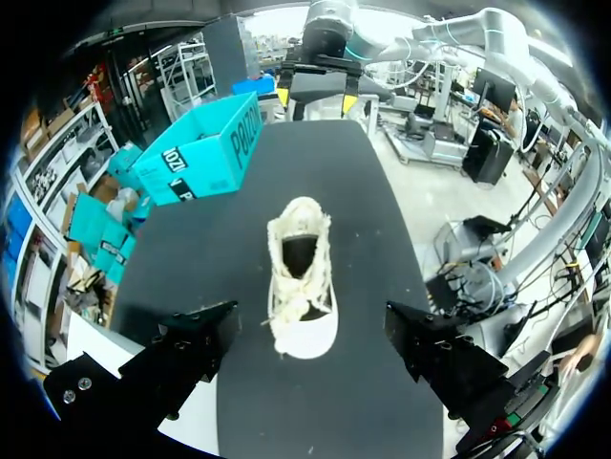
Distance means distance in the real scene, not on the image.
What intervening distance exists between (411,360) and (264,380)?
25.2 centimetres

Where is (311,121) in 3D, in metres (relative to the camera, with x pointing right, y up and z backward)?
(0.000, 0.441, -0.697)

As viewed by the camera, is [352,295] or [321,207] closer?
[352,295]

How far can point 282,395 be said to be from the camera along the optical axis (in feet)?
0.719

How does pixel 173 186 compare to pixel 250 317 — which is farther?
pixel 173 186

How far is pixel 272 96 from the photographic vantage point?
1139 mm

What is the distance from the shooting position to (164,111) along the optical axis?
2.298 m

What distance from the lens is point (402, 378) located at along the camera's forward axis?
22.3cm

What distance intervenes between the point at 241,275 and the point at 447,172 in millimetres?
2175

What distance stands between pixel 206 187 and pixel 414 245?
1126 mm

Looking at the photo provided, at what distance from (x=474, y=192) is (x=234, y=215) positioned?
2184mm

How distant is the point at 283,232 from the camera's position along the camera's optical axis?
0.300 m

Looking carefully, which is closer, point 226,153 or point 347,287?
point 347,287

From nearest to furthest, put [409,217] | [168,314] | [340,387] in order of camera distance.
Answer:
1. [340,387]
2. [168,314]
3. [409,217]

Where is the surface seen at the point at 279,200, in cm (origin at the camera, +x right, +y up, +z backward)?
(-7.2, 7.8, -43.9)

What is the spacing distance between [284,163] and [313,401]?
21.13 inches

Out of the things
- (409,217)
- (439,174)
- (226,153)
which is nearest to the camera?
(226,153)

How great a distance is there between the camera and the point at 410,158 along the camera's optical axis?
1.679 meters

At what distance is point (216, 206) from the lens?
1.443 feet

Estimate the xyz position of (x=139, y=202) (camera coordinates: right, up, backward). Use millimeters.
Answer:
(-1520, 296, -1287)

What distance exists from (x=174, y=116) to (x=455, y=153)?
14.217 feet

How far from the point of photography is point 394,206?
0.419 m

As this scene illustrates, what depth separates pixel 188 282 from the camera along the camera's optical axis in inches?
12.85
